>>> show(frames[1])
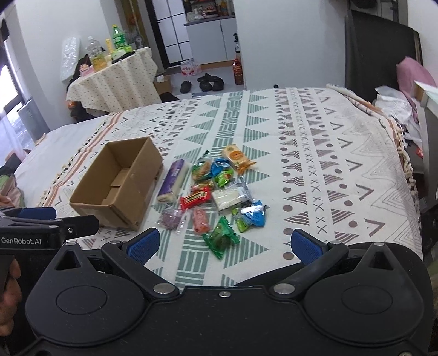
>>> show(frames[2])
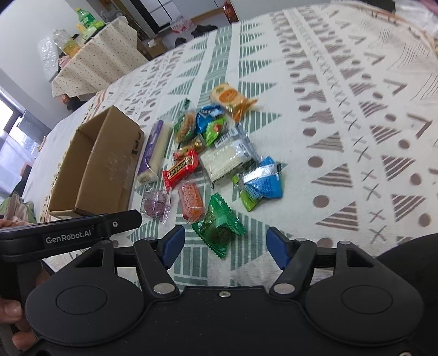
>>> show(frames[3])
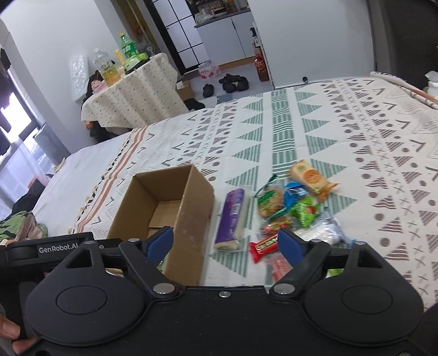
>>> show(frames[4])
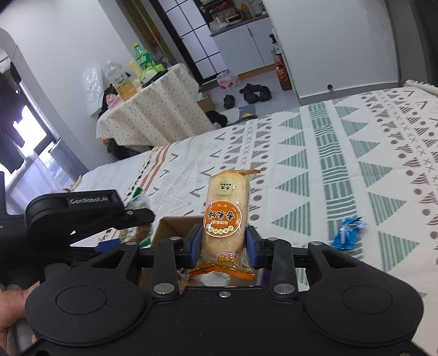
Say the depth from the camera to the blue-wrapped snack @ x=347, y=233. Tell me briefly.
24.6 centimeters from the camera.
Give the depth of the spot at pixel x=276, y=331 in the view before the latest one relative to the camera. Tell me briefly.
Around 3.9 centimeters.
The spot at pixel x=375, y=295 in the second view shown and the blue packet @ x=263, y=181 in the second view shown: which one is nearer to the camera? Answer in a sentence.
The spot at pixel x=375, y=295 in the second view shown sits closer.
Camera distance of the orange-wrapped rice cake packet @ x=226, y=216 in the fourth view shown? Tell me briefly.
Maybe 13.1 centimeters.
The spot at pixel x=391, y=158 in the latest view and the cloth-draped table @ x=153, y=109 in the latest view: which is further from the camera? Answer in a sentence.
The cloth-draped table @ x=153, y=109 in the latest view is deeper.
